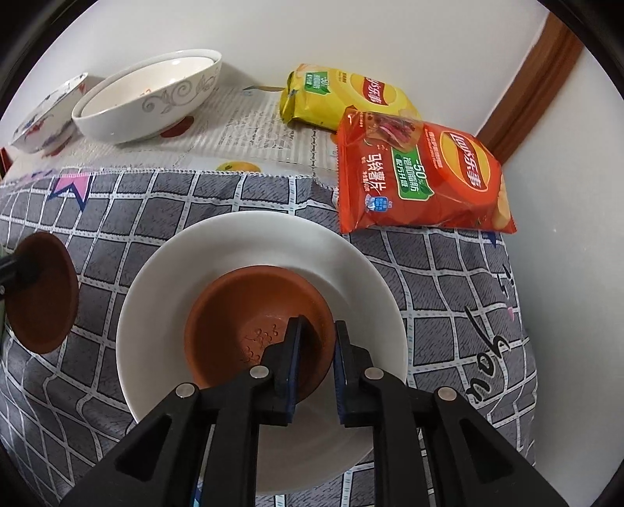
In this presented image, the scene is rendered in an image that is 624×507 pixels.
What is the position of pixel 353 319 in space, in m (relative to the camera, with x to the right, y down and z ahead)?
(0.018, 0.026, 0.115)

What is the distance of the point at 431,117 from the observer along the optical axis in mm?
326

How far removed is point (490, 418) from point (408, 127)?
0.256 meters

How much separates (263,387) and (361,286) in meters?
0.064

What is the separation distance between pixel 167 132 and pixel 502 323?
39.1 cm

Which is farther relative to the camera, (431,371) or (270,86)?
(270,86)

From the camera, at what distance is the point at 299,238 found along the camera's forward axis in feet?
0.373

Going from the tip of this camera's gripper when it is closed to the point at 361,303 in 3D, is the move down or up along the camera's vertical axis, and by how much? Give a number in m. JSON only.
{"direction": "up", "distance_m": 0.019}

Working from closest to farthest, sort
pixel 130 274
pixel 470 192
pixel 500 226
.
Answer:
pixel 130 274, pixel 470 192, pixel 500 226

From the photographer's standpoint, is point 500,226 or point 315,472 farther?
point 500,226

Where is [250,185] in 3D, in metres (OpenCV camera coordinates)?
(-0.051, -0.062, 0.173)

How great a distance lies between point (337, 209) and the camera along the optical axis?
0.596 ft

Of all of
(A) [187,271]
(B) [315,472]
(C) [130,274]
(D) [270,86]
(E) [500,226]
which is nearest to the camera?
(B) [315,472]

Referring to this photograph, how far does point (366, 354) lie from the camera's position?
8.9cm

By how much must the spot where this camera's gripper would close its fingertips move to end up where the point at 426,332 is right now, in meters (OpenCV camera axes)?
(0.076, 0.011, 0.024)

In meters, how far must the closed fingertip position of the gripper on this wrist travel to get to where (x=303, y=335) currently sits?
0.020

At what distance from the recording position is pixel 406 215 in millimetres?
161

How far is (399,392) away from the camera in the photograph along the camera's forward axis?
66 millimetres

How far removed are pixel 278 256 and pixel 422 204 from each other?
0.367 ft

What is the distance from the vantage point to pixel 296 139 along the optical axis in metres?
0.228

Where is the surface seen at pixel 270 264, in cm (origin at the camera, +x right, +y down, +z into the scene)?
(-2.3, -0.1, 12.0)

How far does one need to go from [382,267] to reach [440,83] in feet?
1.133

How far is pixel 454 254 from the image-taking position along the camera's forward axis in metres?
0.203

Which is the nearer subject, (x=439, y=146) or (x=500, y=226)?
(x=439, y=146)

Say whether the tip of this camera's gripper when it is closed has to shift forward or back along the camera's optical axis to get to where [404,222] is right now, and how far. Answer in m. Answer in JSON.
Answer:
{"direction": "forward", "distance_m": 0.035}

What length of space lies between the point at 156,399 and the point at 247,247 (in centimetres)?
8.4

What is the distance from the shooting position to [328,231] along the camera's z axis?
4.40 inches
